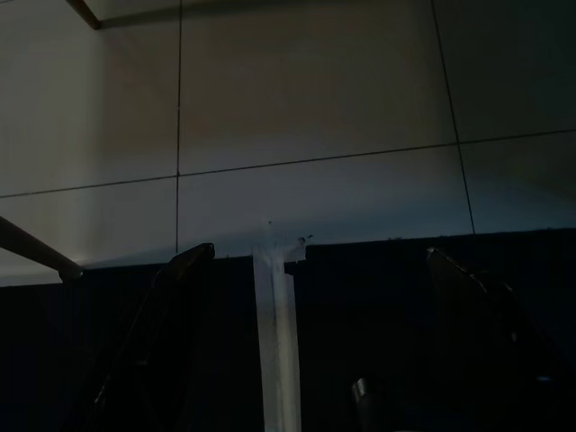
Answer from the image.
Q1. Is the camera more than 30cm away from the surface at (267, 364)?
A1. Yes.

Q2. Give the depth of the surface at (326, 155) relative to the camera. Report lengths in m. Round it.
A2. Close to 0.66m.

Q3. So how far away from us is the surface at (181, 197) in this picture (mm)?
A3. 672mm or so.

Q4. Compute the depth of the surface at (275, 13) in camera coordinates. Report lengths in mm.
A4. Its depth is about 792mm.

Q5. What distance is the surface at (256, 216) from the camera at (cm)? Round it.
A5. About 64cm.

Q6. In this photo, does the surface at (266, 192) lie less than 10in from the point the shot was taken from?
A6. No.

